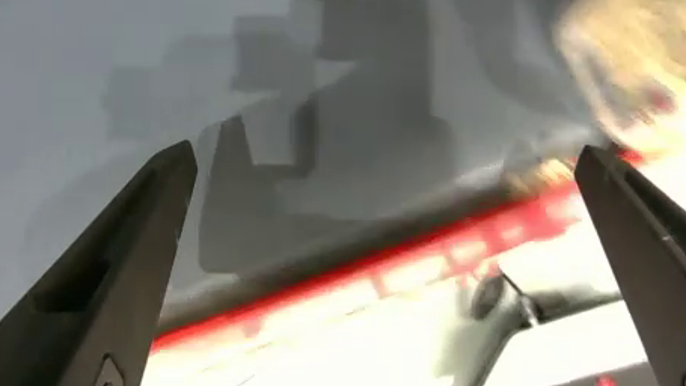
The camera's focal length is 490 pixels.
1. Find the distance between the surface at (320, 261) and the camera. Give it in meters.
The surface at (320, 261) sits about 0.154 m away.
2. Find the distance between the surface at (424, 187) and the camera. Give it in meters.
The surface at (424, 187) sits about 0.147 m away.
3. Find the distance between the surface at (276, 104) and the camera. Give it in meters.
The surface at (276, 104) sits about 0.156 m away.
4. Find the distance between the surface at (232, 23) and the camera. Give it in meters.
The surface at (232, 23) sits about 0.160 m away.
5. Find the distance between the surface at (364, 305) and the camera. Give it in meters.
The surface at (364, 305) sits about 0.159 m away.
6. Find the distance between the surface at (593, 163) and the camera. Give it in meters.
The surface at (593, 163) sits about 0.118 m away.
